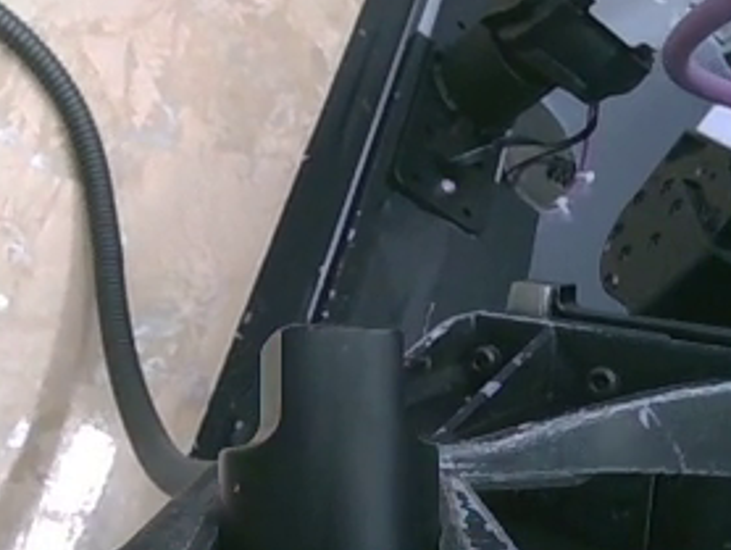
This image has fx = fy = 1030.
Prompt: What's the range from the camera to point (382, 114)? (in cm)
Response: 63.8 cm

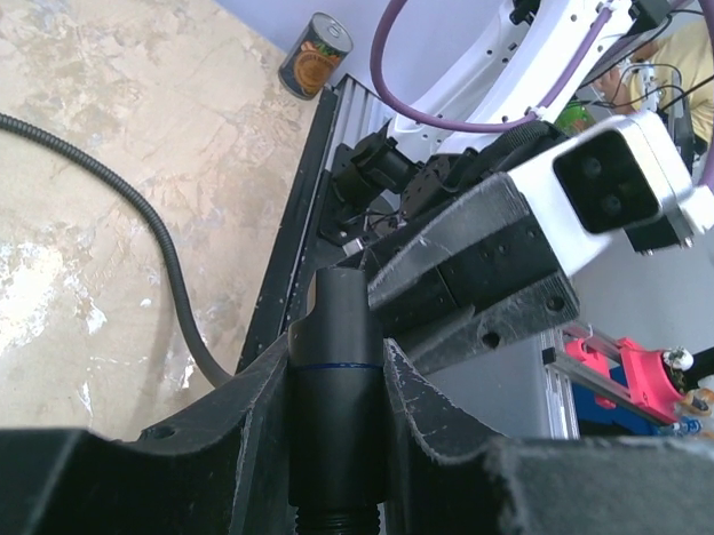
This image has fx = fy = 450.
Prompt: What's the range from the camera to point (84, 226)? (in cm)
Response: 43.7 cm

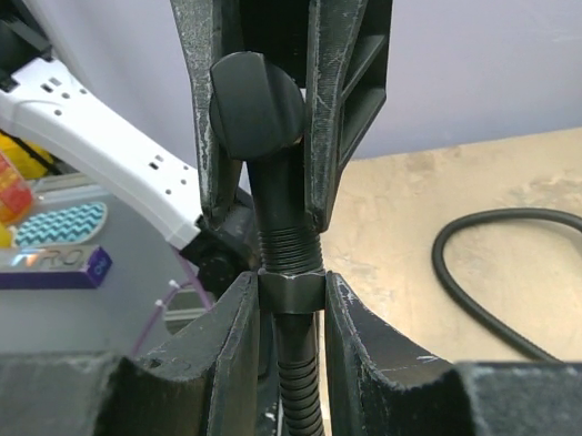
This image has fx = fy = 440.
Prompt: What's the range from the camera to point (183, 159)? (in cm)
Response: 74.4 cm

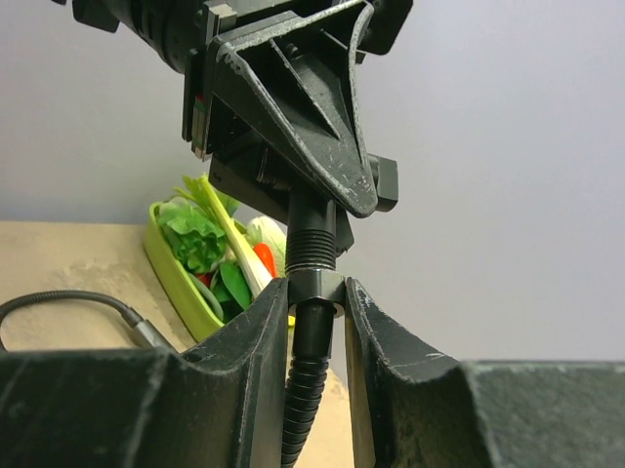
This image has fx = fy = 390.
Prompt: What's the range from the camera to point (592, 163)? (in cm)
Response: 65.1 cm

